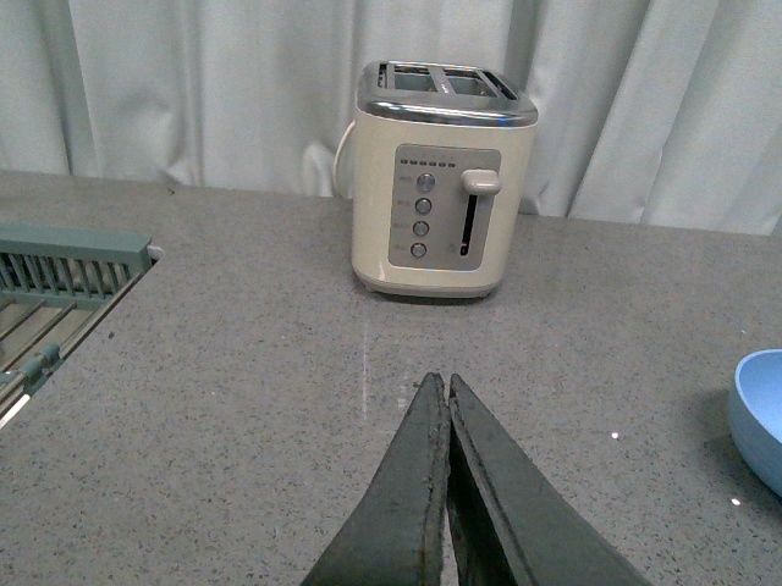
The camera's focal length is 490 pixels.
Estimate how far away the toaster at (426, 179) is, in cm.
41.7
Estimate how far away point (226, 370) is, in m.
0.38
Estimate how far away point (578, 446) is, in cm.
34.2
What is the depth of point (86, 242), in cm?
54.6
